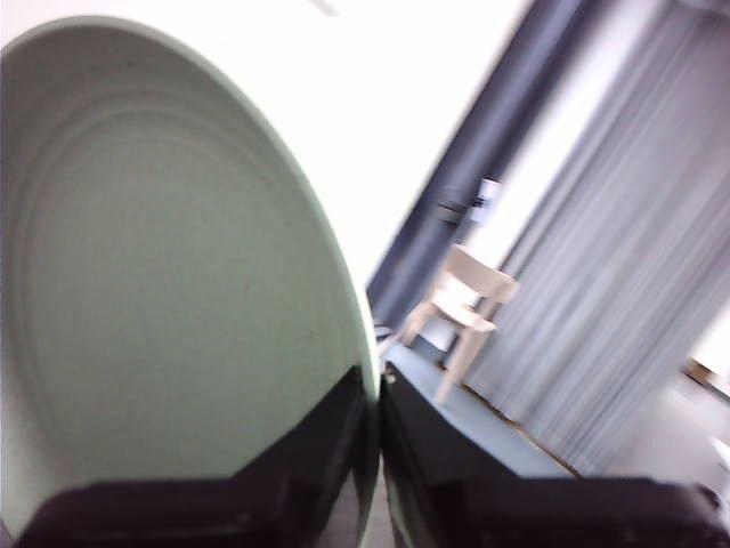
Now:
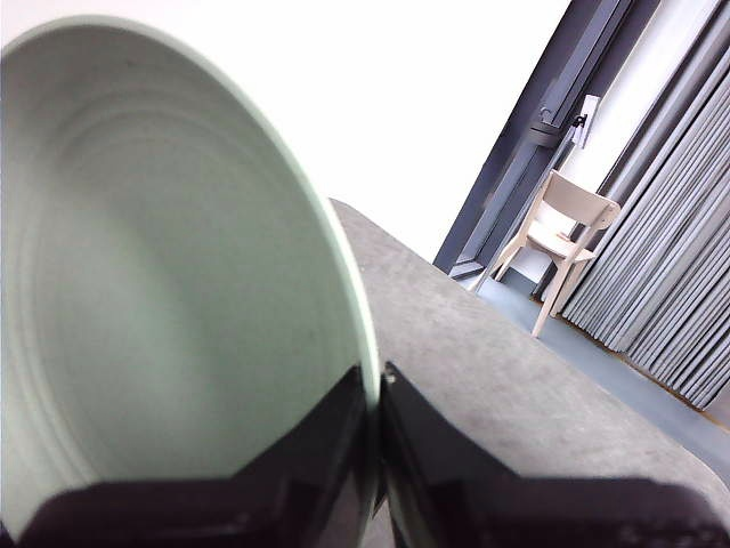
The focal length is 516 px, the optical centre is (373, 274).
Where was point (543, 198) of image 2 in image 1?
[447, 269]
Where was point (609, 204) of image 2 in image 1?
[507, 280]
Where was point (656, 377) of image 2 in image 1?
[549, 448]
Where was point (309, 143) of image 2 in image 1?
hidden
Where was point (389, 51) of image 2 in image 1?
[304, 129]
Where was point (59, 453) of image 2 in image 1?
out of view
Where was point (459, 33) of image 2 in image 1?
[371, 119]
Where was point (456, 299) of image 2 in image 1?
hidden
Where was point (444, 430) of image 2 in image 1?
on the gripper
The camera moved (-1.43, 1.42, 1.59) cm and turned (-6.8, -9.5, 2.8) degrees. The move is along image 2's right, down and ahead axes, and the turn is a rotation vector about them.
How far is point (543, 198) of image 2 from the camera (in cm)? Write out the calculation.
Same point in image 1: (447, 269)
Lens distortion: small
Without the rotation = (447, 269) rotated by (6.8, 9.5, -2.8) degrees = (537, 200)
Shift in x = 537 - 543 = -6 px, too small to triangulate
Depth ≈ 275.4 cm
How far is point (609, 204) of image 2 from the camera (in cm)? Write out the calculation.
Same point in image 1: (507, 280)
Lens distortion: small
Without the rotation = (507, 280) rotated by (6.8, 9.5, -2.8) degrees = (603, 208)
Shift in x = 603 - 609 = -6 px, too small to triangulate
Depth ≈ 258.7 cm
